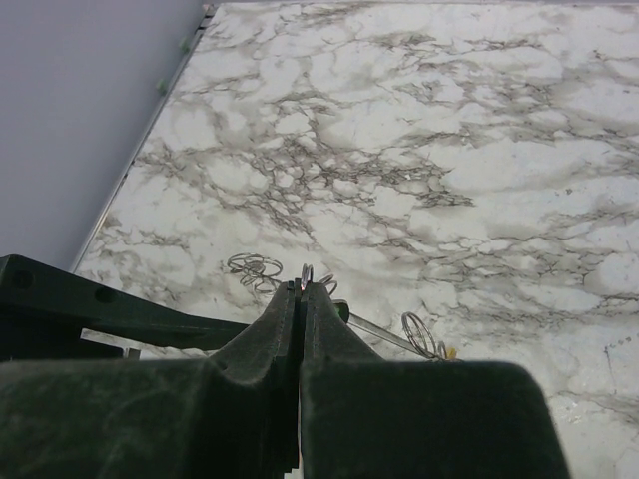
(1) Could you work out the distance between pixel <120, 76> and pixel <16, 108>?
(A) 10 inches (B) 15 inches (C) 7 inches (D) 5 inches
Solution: C
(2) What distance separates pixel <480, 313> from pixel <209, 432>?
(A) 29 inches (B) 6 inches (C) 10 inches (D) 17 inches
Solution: D
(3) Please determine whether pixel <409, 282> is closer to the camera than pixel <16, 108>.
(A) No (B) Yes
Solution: B
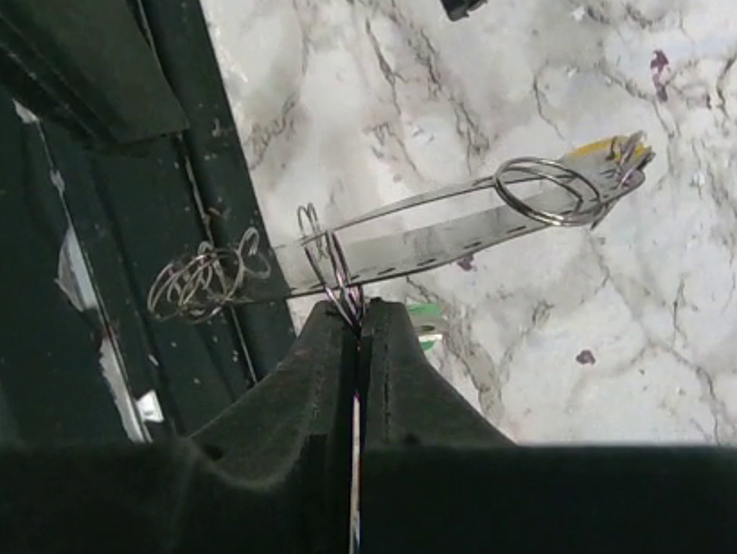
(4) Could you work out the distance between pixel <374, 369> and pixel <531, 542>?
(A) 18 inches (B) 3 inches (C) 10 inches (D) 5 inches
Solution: B
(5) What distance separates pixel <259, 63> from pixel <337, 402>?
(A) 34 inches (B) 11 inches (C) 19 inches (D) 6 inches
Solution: B
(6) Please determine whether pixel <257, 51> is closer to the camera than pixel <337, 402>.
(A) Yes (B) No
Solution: B
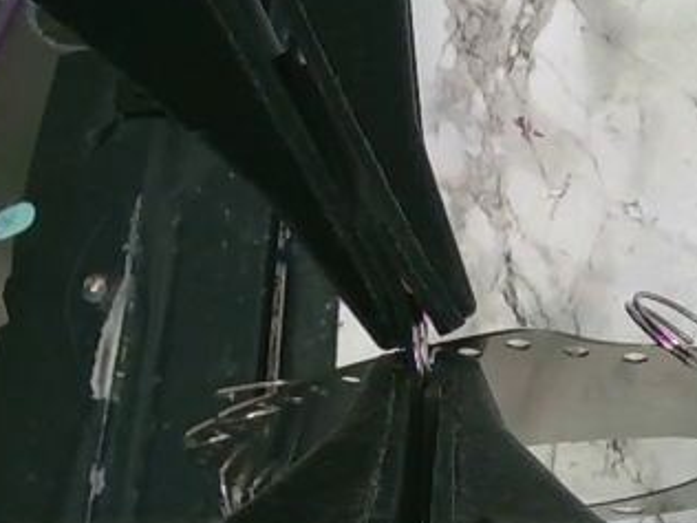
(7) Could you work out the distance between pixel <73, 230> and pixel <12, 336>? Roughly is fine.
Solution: 2 inches
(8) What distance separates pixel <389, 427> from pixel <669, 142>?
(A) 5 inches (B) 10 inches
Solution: B
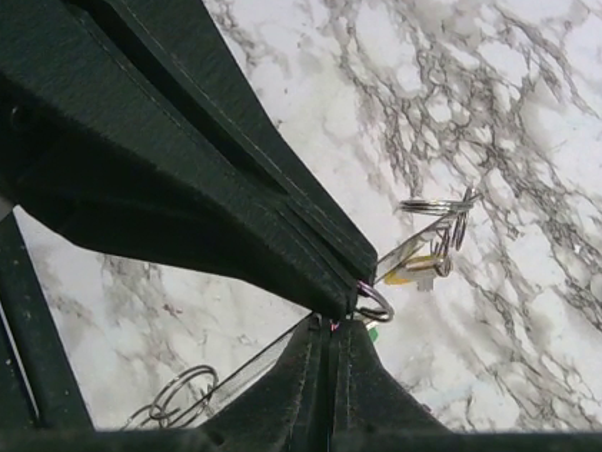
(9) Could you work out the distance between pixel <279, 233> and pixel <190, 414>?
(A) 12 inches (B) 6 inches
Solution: A
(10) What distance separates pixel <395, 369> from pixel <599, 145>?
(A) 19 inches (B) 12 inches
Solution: B
